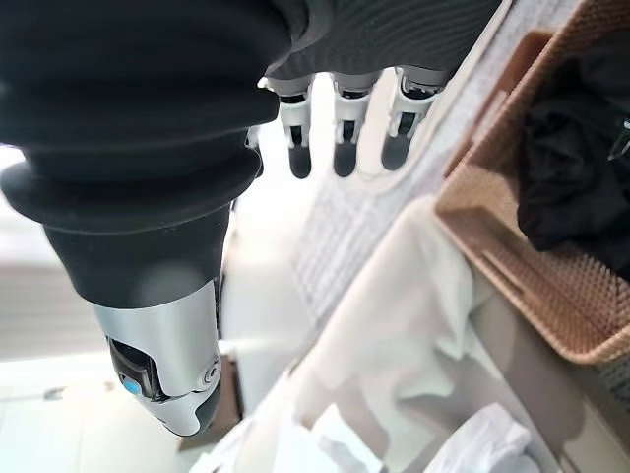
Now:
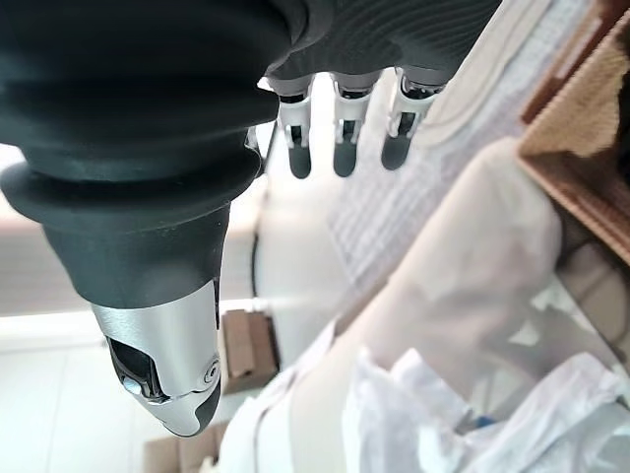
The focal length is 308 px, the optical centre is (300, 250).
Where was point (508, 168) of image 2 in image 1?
[426, 223]
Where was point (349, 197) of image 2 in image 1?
[310, 239]
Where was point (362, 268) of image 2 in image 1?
[322, 310]
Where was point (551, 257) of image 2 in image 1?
[464, 308]
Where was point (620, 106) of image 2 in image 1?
[520, 169]
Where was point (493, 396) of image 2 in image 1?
[407, 452]
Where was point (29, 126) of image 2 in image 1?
on the gripper
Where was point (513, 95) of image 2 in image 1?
[443, 153]
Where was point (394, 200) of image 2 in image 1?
[348, 244]
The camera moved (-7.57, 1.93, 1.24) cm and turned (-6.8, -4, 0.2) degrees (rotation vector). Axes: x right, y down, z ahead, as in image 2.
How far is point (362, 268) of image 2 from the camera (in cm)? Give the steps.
Match in image 1: (322, 310)
Lens distortion: small
Without the rotation = (322, 310) rotated by (6.8, 4, -0.2) degrees = (343, 273)
Parallax in x = 343 − 362 = -19 px
Pixels from centre = 343 − 300 = 43 px
Depth = (focal length × move right − pixels from centre × move ahead) / parallax = (308 × (-7.57) − 43 × 1.24) / (-19) = (-2331.56 − 53.32) / (-19) = -2384.88 / (-19) = 125.5 cm
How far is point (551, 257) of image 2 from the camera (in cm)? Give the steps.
Match in image 1: (464, 308)
Lens distortion: small
Without the rotation = (464, 308) rotated by (6.8, 4, -0.2) degrees = (490, 272)
Parallax in x = 490 − 551 = -61 px
Pixels from centre = 490 − 300 = 190 px
Depth = (focal length × move right − pixels from centre × move ahead) / parallax = (308 × (-7.57) − 190 × 1.24) / (-61) = (-2331.56 − 235.6) / (-61) = -2567.16 / (-61) = 42.1 cm
